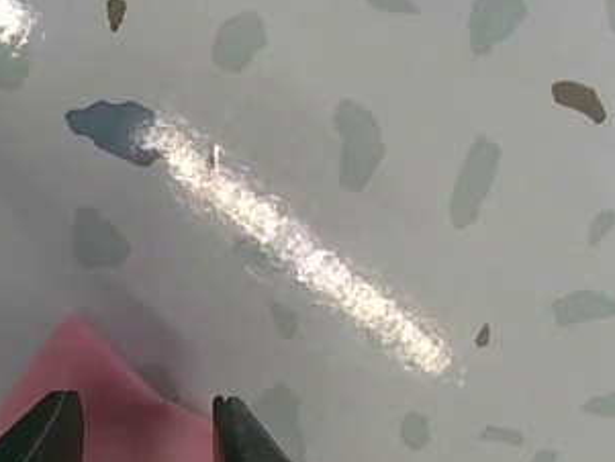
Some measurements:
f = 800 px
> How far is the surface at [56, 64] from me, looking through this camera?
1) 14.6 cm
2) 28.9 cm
1
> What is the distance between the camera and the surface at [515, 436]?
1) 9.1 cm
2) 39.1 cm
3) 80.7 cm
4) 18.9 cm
4
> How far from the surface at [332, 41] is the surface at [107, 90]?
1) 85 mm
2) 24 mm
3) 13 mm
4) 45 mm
4
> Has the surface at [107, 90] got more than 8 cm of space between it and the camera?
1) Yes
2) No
1
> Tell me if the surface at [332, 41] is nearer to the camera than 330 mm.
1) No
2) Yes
2
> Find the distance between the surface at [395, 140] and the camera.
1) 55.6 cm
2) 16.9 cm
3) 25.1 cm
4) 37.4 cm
2
